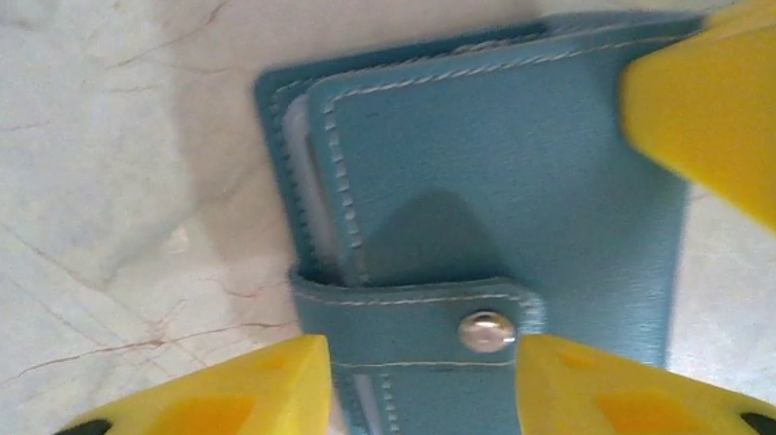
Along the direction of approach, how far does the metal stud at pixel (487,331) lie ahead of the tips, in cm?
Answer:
0.8 centimeters.
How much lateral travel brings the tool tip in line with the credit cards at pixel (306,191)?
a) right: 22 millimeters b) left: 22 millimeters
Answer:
b) left: 22 millimeters
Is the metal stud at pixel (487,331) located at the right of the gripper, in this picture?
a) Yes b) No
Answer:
a) Yes
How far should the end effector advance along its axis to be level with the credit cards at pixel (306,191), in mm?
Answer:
19 millimeters.
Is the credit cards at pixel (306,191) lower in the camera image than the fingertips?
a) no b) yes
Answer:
a) no
